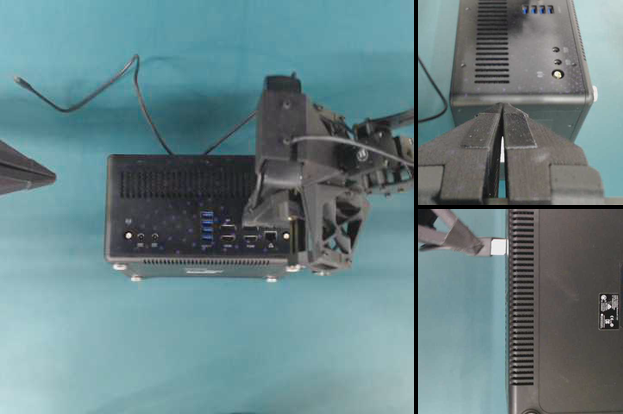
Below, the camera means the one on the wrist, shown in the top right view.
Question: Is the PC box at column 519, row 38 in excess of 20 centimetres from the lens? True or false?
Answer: True.

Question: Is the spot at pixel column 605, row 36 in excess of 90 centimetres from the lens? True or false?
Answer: False.

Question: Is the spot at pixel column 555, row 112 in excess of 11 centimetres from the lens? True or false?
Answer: True.

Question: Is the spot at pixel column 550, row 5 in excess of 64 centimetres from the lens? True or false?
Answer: False.

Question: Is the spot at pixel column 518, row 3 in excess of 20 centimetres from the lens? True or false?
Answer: True.

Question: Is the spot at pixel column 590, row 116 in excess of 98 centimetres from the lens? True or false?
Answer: False.

